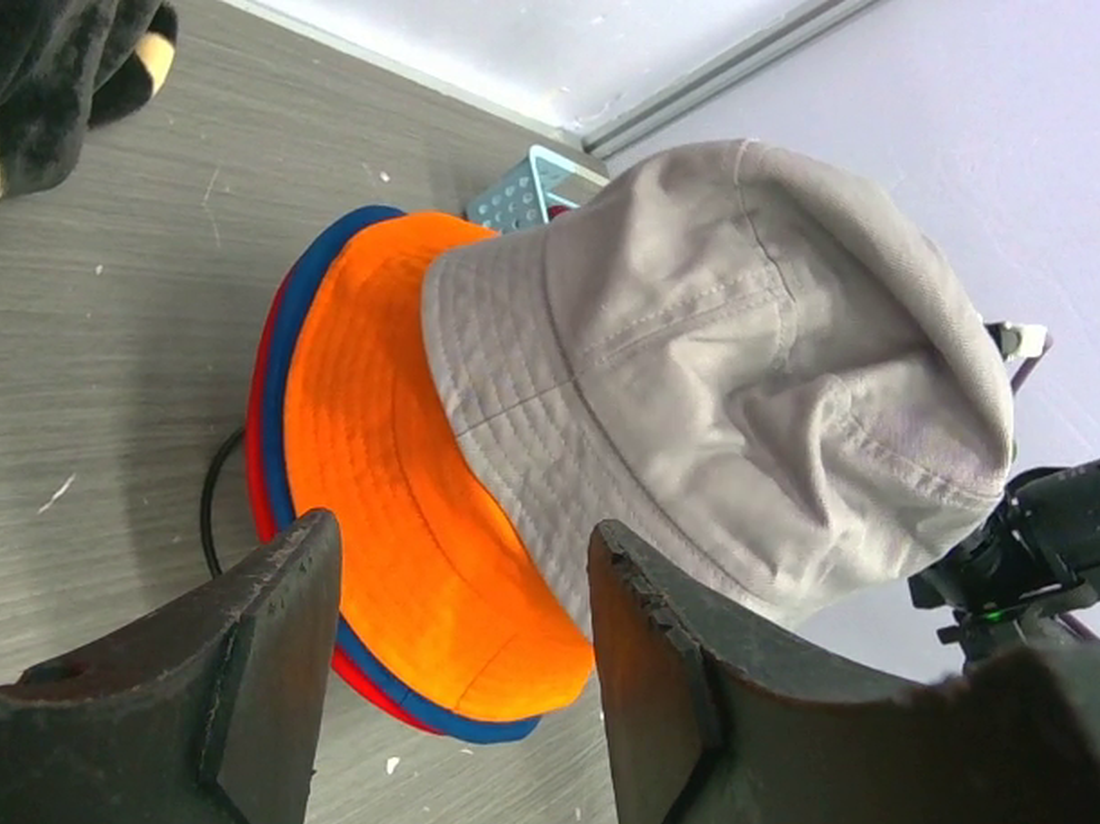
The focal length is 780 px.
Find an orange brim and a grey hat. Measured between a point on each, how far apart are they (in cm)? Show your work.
Orange brim: at (453, 613), depth ≈ 30.2 cm
Grey hat: at (718, 365), depth ≈ 26.1 cm
Gap in the image plane ≈ 12.9 cm
Depth gap = 30.2 − 26.1 = 4.1 cm
Total distance = √(gap in the image plane² + depth gap²) = √(12.9² + 4.1²) = 13.5 cm
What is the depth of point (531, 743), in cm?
54.1
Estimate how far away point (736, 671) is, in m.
0.070
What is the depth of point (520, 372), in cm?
27.2
